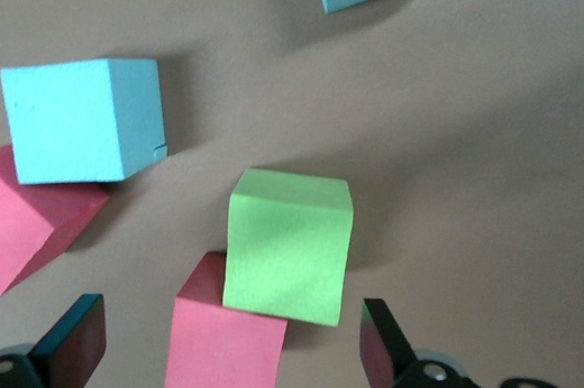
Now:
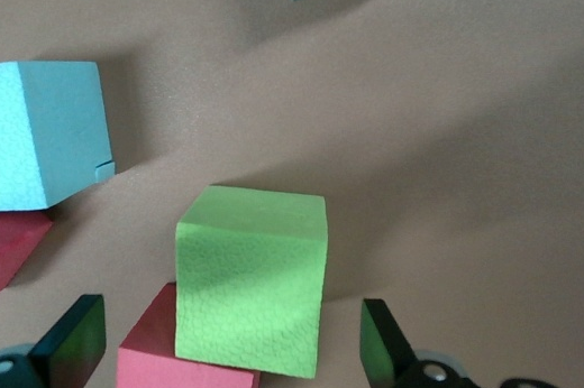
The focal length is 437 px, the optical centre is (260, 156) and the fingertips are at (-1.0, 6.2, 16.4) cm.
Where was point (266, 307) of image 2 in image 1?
[300, 265]
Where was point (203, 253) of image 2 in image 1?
[252, 220]
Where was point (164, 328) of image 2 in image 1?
[210, 283]
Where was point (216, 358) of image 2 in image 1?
[256, 307]
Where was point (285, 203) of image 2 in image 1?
[316, 183]
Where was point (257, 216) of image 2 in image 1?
[294, 193]
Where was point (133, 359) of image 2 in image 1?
[187, 307]
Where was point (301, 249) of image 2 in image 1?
[332, 218]
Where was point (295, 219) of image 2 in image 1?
[326, 195]
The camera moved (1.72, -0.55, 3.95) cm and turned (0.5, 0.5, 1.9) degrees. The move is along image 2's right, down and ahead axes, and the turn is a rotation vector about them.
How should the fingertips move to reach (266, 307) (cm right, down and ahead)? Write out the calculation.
Match in image 1: (300, 265)
Lens distortion: small
Corrected for the turn = (300, 265) rotated by (-0.5, -0.5, -1.9) degrees = (300, 268)
Shift in y = 268 - 307 = -39 px
Pixels from centre = 268 - 156 = 112 px
Depth = (focal length · move down - pixels from centre · move ahead) / shift = (437 · (-0.55) - 112 · 3.95) / (-39) = (-240.35 - 442.4) / (-39) = -682.75 / (-39) = 17.5 cm
Right of the camera = (x - centre x) · depth / focal length = (266 - 260) · 17.5 / 437 = 0.2 cm
Down from the camera = (y - centre y) · depth / focal length = (307 - 156) · 17.5 / 437 = 6.0 cm
From the fingertips = (right, down, depth) - fingertips = (0.2, 6.0, 17.5) - (-1.0, 6.2, 16.4) = (1.2, -0.2, 1.1) cm
Is that point where the fingertips would close? maybe
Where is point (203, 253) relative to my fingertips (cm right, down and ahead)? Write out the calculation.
Match in image 1: (252, 220)
Lens distortion: small
Corrected for the turn = (252, 220) rotated by (-0.5, -0.5, -1.9) degrees = (250, 224)
Shift in x = 250 - 203 = 47 px
Pixels from centre = 250 - 260 = -10 px
Depth = (focal length · move right - pixels from centre · move ahead) / shift = (437 · 1.72 - (-10) · 3.95) / 47 = (751.64 - (-39.5)) / 47 = 791.14 / 47 = 16.8 cm
Right of the camera = (x - centre x) · depth / focal length = (203 - 260) · 16.8 / 437 = -2.2 cm
Down from the camera = (y - centre y) · depth / focal length = (253 - 156) · 16.8 / 437 = 3.7 cm
From the fingertips = (right, down, depth) - fingertips = (-2.2, 3.7, 16.8) - (-1.0, 6.2, 16.4) = (-1.2, -2.5, 0.4) cm
Is that point where the fingertips would close? no
